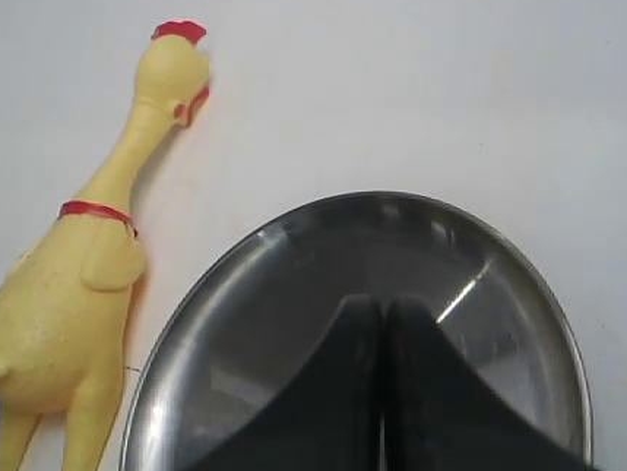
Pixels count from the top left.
1. Can you tell me which is farther away, the spot at column 556, row 328 or the spot at column 177, row 381?
Options: the spot at column 556, row 328 | the spot at column 177, row 381
the spot at column 177, row 381
2. Of the spot at column 618, row 424 and the plate at pixel column 345, row 249, which one is farther from the camera?
Options: the spot at column 618, row 424 | the plate at pixel column 345, row 249
the plate at pixel column 345, row 249
3. camera to the spot at column 46, row 378 distance pls
Options: 44.4 centimeters | 65.7 centimeters
44.4 centimeters
